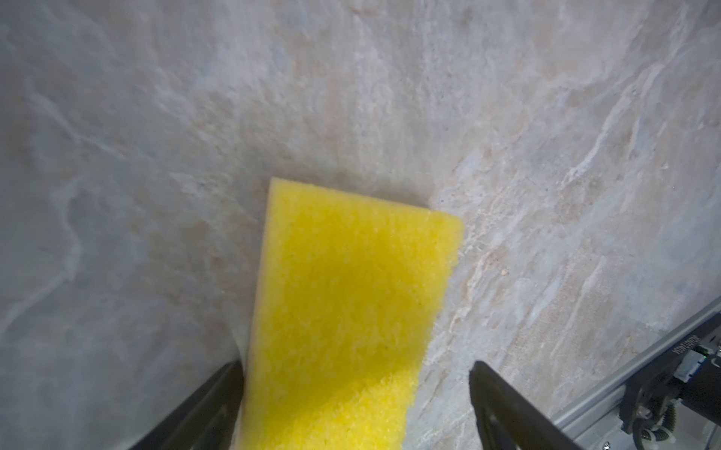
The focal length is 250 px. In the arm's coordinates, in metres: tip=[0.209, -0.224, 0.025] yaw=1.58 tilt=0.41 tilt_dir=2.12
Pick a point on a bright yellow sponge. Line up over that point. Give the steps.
Bright yellow sponge: at (359, 257)
Where the gripper would land: (352, 376)
Offset right in the image ≈ 0.002 m
Offset up in the image ≈ 0.044 m
Image right, in the arm's axes = (cos(yaw), sin(yaw)) = (cos(1.58), sin(1.58)) = (-0.009, 1.000)
Image up, in the arm's axes = (-sin(yaw), cos(yaw)) = (-1.000, -0.009)
Move = offset right × image right + offset up × image up = 0.002 × (-0.009, 1.000) + 0.044 × (-1.000, -0.009) = (-0.044, 0.002) m
Goal = tip + move = (0.209, -0.224) + (-0.044, 0.002) = (0.165, -0.222) m
Length of the move = √((-0.044)² + 0.002²) = 0.044 m
Lined up before the move (within 0.02 m)? 0.044 ≥ 0.02, so no
